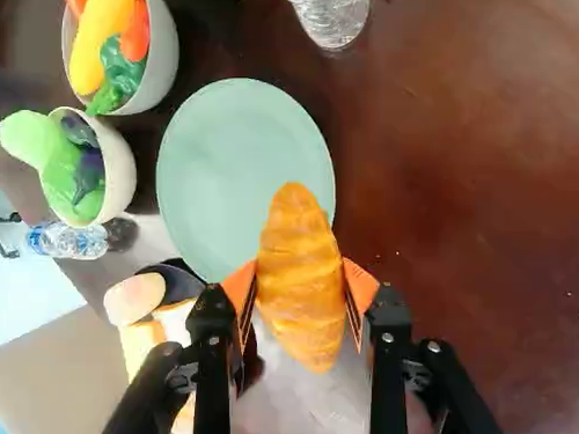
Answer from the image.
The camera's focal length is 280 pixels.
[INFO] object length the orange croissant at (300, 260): 4.7 inches
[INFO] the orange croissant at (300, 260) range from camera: 6.6 inches
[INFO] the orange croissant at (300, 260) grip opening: 2.1 inches
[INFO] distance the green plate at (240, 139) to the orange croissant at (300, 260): 8.2 inches
